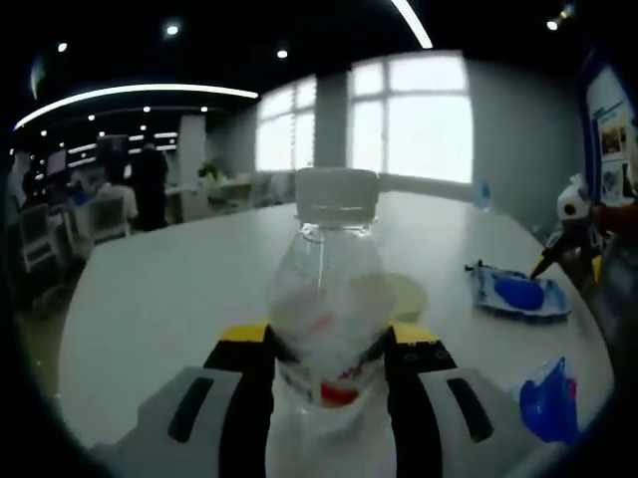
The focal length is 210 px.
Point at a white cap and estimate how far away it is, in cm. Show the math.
Pixel: (335, 196)
Endpoints: (296, 197), (378, 197)
Size in pixels = 378 - 296 = 82 px
Actual size ≈ 3.0 cm
Distance = focal length · actual size / size in pixels = 210 · 3.0 / 82 = 7.7 cm
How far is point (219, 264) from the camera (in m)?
0.372
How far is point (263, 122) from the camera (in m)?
3.963
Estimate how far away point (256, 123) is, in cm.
408.3
